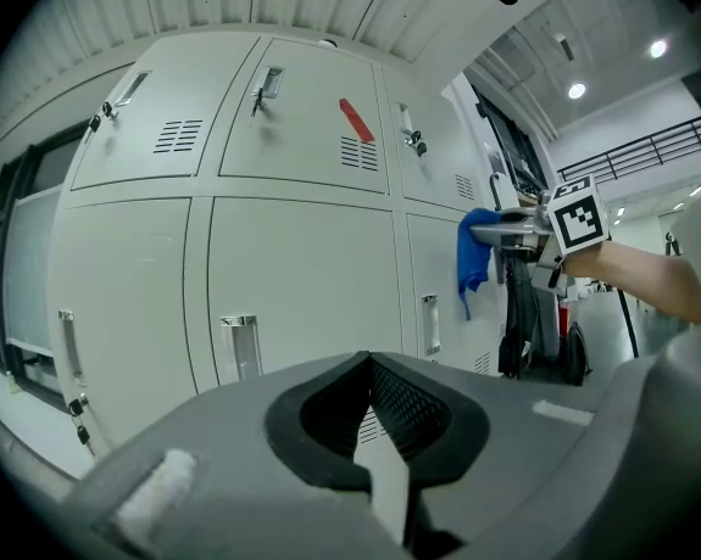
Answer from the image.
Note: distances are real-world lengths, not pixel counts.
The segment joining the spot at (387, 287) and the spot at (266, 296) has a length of 16.5 centimeters.
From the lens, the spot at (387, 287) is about 27.0 centimeters away.
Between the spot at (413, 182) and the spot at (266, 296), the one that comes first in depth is the spot at (266, 296).
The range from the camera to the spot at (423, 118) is 33.4 centimeters.
